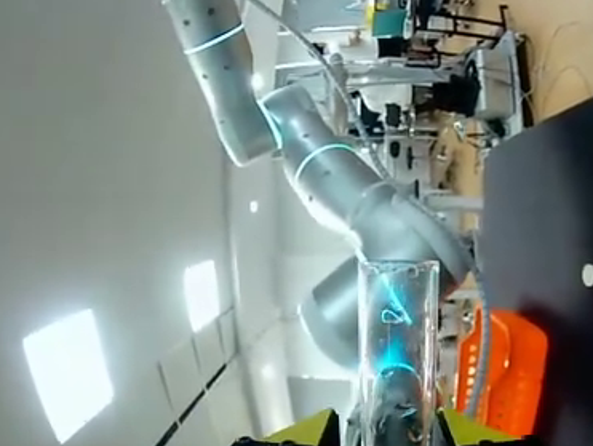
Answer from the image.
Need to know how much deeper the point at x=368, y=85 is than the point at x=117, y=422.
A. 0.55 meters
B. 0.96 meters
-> A
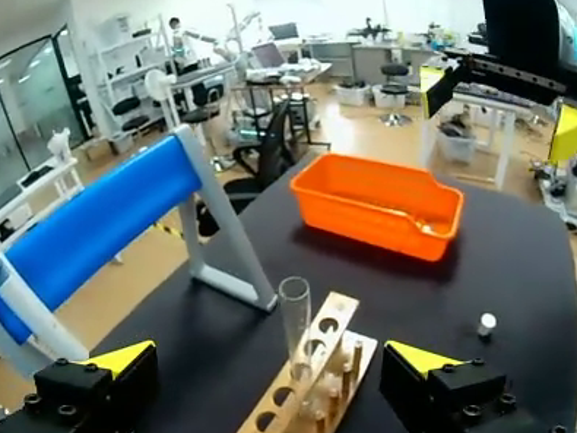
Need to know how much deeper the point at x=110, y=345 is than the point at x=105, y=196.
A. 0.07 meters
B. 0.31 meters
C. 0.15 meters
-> C
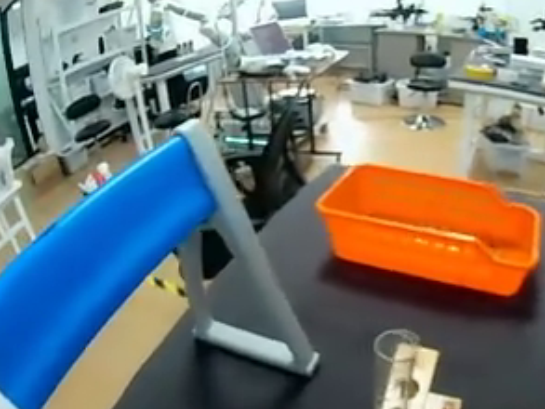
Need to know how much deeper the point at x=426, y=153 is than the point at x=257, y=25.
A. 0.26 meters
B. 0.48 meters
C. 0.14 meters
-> B
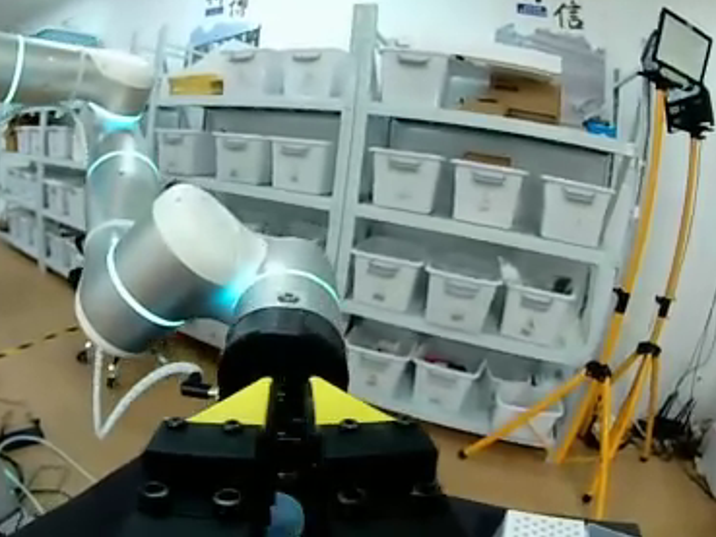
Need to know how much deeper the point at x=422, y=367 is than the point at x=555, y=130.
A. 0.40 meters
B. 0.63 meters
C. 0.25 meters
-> A
